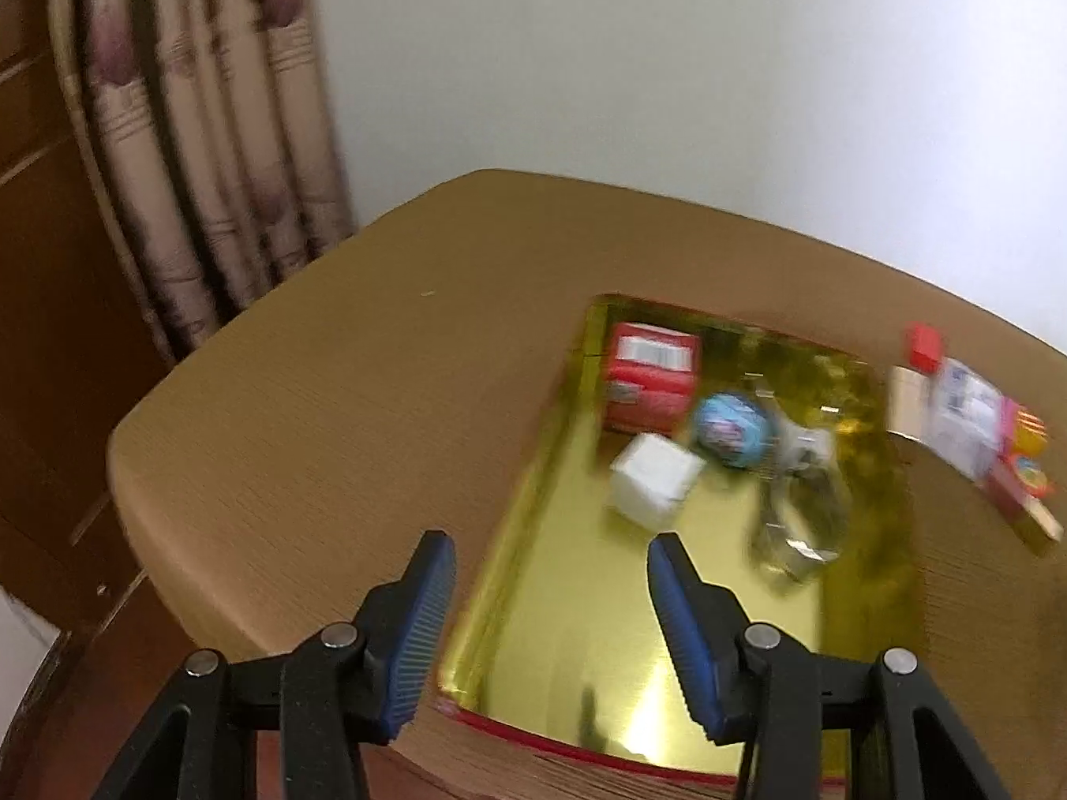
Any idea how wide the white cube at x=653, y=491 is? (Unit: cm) 3.5 centimeters
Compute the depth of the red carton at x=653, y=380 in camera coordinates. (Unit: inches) 9.0 inches
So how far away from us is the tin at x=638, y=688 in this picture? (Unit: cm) 17.2 centimeters
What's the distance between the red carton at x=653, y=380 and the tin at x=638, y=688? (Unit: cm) 13.9 centimeters
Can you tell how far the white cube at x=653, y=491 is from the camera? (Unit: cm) 20.4 centimeters
